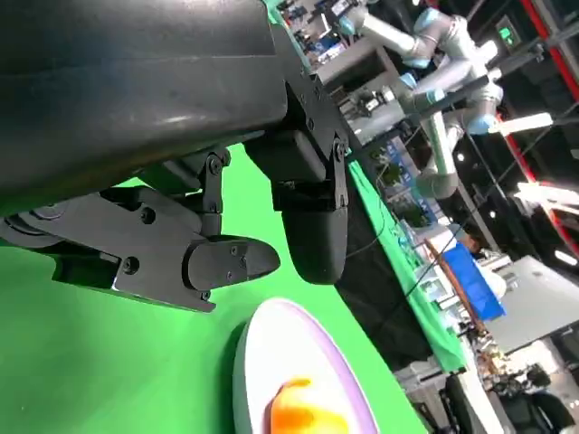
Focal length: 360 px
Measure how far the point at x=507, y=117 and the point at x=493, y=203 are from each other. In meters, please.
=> 1.374
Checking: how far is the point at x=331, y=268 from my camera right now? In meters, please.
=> 0.156
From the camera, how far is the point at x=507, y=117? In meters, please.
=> 5.402
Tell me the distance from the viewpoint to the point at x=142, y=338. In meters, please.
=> 0.184
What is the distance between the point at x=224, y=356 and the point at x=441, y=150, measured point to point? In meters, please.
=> 1.557
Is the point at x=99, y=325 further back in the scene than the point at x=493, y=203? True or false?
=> False.
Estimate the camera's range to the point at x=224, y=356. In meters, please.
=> 0.235
